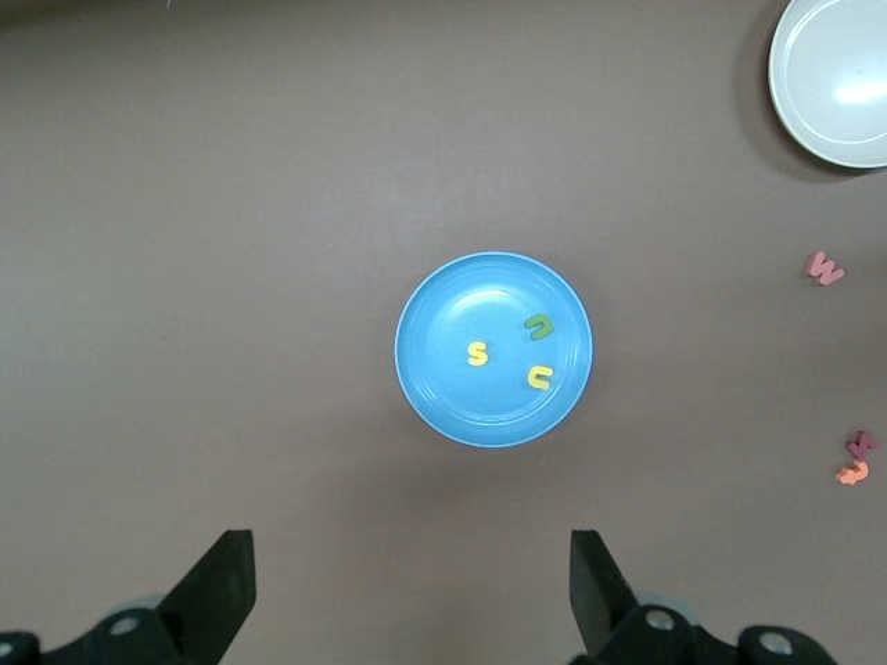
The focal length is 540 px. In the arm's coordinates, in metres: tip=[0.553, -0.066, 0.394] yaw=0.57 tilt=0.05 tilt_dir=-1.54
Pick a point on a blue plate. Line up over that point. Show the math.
Blue plate: pixel (494, 349)
Spot straight below the gripper: (447, 349)
Error right in the picture: about 0.047 m
Error up in the picture: about -0.002 m
Picture right, in the arm's axes = (cos(yaw), sin(yaw)) = (cos(0.57), sin(0.57)) = (0.842, 0.540)
Picture up, in the arm's axes = (-sin(yaw), cos(yaw)) = (-0.540, 0.842)
Move = error right * picture right + error up * picture up = 0.047 * (0.842, 0.540) + (-0.002) * (-0.540, 0.842) = (0.041, 0.024) m
Goal = tip + move = (0.553, -0.066) + (0.041, 0.024) = (0.594, -0.042) m
Length of the move = sqrt(0.041^2 + 0.024^2) = 0.048 m
Lined up to begin with (within 0.02 m)? 0.048 >= 0.02, so no
